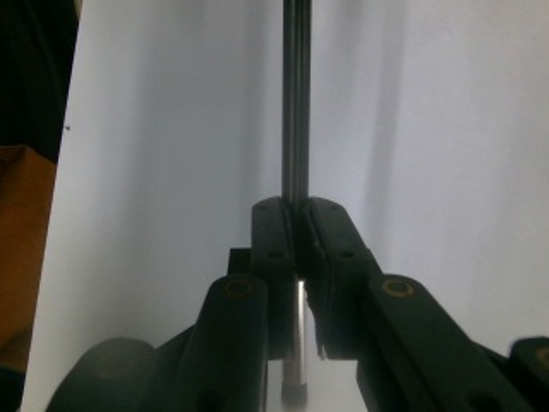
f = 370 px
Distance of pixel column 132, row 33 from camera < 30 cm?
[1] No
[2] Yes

[2] Yes

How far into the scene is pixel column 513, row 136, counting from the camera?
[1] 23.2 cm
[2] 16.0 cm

[2] 16.0 cm

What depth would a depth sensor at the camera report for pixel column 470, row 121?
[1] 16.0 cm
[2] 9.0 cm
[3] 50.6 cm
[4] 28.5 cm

[1] 16.0 cm

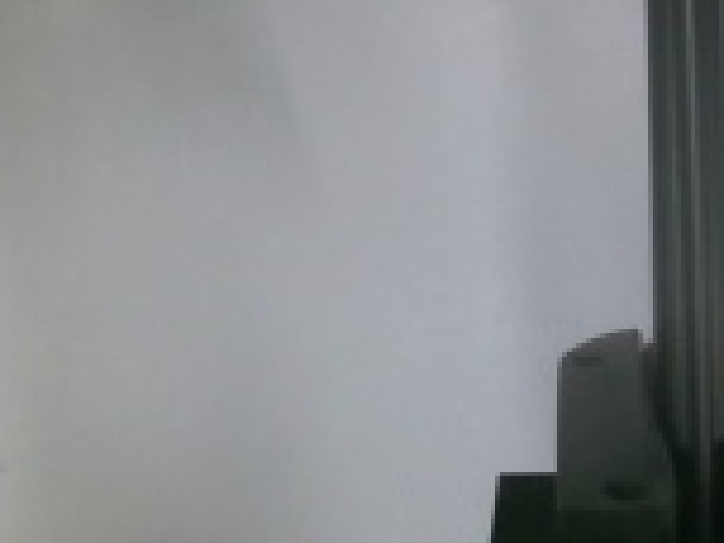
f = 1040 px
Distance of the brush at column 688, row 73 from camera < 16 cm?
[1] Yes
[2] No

[1] Yes

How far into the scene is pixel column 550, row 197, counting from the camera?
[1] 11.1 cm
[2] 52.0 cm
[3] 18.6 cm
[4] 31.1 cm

[3] 18.6 cm

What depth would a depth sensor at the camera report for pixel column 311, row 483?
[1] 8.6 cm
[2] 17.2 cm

[2] 17.2 cm

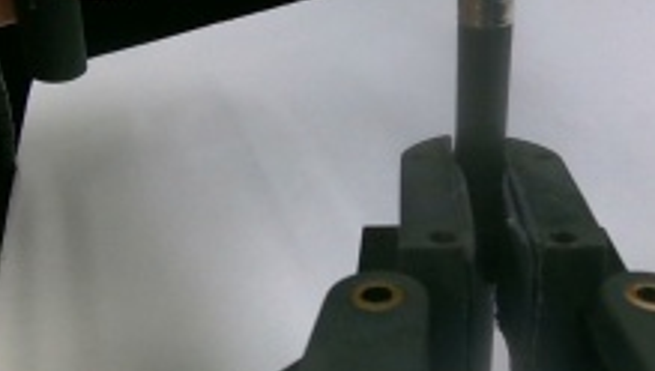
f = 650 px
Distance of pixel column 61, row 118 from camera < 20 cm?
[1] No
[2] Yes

[1] No

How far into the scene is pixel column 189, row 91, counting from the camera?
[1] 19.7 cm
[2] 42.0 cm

[2] 42.0 cm

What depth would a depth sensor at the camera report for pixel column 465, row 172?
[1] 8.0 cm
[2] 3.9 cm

[1] 8.0 cm

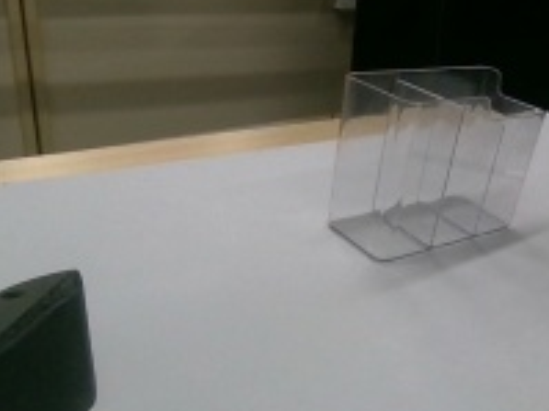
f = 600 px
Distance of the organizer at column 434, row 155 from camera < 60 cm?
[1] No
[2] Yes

[2] Yes

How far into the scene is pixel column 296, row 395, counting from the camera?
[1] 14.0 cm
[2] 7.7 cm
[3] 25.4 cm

[3] 25.4 cm

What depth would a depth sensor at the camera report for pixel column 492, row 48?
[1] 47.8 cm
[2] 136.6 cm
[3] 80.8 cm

[2] 136.6 cm

